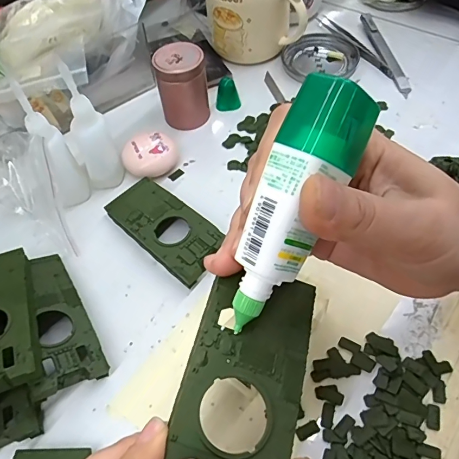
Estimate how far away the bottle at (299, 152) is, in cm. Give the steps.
Edge pixels: (352, 81), (233, 331)
Real size across the view ≈ 10.3 cm
Size in the image = sqrt((352 - 233)^2 + (331 - 81)^2) = 277 px
Focal length ≈ 420 px
Depth = focal length * real size / size in the image = 420 * 10.3 / 277 = 15.6 cm
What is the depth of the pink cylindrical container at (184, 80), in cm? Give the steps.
Edge pixels: (174, 42), (193, 129)
Real size across the view ≈ 8.2 cm
Size in the image = sqrt((193 - 174)^2 + (129 - 42)^2) = 89 px
Depth = focal length * real size / size in the image = 420 * 8.2 / 89 = 38.7 cm
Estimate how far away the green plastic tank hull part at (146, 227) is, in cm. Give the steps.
Edge pixels: (117, 196), (204, 271)
Real size across the view ≈ 8.9 cm
Size in the image = sqrt((204 - 117)^2 + (271 - 196)^2) = 115 px
Depth = focal length * real size / size in the image = 420 * 8.9 / 115 = 32.5 cm
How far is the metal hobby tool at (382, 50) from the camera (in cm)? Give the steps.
Edge pixels: (362, 14), (408, 93)
Real size across the view ≈ 9.8 cm
Size in the image = sqrt((408 - 362)^2 + (93 - 14)^2) = 91 px
Depth = focal length * real size / size in the image = 420 * 9.8 / 91 = 45.2 cm
